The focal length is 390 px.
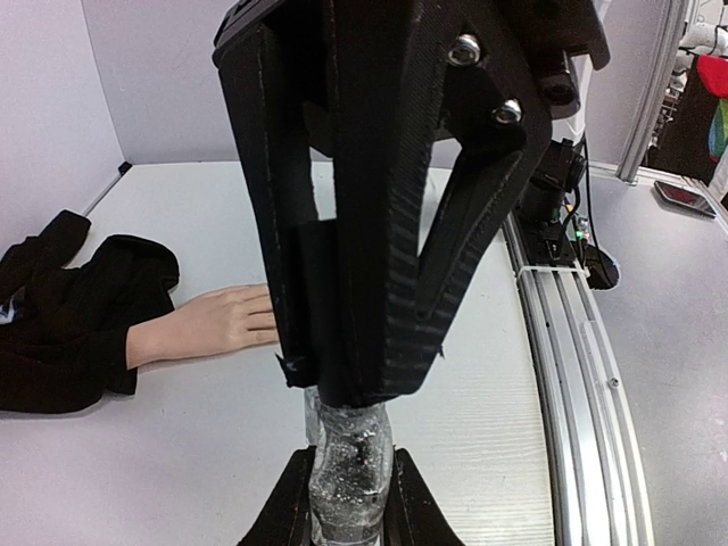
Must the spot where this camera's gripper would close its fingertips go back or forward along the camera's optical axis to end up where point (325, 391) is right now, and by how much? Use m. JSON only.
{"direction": "back", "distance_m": 0.021}

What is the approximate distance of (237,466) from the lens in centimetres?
30.1

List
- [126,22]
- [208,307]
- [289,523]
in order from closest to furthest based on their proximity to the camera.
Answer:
[289,523], [208,307], [126,22]

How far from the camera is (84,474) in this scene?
0.277 metres

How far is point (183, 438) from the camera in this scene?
31.7 centimetres

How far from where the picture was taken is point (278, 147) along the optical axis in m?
0.076

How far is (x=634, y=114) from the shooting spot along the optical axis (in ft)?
1.814

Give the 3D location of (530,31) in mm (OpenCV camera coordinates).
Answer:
(43, -57, 76)

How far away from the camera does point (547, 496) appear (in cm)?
26.7

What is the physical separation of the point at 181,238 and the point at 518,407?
0.489 meters

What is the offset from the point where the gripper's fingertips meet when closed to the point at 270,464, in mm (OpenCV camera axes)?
(-74, 122, 210)

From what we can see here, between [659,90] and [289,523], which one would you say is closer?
[289,523]

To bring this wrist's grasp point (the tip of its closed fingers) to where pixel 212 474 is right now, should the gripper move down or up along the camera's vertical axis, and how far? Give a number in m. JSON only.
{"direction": "down", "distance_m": 0.133}

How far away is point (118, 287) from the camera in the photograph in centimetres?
43.1

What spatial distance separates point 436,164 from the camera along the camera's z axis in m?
0.658

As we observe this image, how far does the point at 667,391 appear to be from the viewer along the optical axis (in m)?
0.315

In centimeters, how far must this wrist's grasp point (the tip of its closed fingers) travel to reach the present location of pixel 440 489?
24.5

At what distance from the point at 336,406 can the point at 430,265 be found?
0.110 feet

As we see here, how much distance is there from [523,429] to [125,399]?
0.399m

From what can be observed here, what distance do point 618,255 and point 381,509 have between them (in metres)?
0.558

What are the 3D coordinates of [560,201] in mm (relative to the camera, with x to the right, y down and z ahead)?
(282, -88, 474)

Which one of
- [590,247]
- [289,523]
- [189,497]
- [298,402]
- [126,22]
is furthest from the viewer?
[126,22]

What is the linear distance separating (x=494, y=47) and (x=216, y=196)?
23.58 inches

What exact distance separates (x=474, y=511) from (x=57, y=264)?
0.595m

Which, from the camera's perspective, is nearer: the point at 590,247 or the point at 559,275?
the point at 559,275

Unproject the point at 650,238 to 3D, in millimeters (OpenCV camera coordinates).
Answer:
(480, -45, 502)

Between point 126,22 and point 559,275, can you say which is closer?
point 559,275
